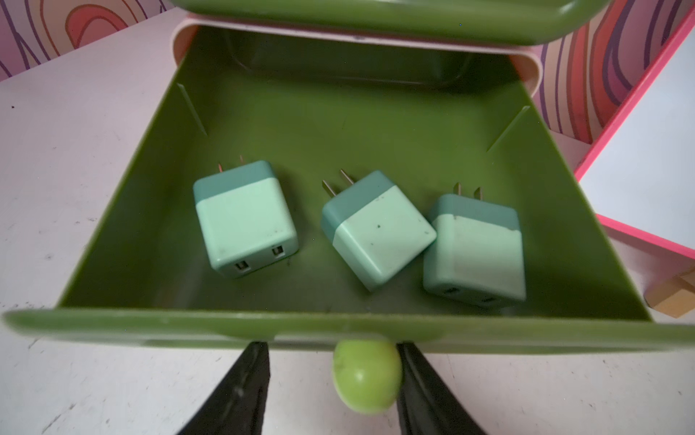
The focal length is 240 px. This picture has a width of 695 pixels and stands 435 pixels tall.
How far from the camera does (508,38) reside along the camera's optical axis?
108mm

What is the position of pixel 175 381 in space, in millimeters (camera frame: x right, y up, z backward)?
(-107, -100, -160)

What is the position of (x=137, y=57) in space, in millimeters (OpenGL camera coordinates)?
(-282, 210, -341)

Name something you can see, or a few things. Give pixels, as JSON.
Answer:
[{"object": "pulled-out drawer", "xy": [150, 327]}]

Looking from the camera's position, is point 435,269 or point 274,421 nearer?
point 435,269

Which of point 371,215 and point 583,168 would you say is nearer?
point 371,215

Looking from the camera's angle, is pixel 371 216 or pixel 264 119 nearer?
pixel 371 216

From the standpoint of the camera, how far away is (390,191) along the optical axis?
0.405 feet

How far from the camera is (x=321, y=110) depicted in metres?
0.164

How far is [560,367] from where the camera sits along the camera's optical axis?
18.3cm

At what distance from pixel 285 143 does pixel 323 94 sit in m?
0.047

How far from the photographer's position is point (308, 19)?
4.17 inches

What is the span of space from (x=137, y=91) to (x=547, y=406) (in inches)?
19.60

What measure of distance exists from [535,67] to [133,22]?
58.4cm

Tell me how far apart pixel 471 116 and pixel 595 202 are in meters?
0.124

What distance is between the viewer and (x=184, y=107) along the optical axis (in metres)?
0.127

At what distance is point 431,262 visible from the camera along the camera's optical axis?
11.9 centimetres

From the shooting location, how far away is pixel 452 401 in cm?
6.1
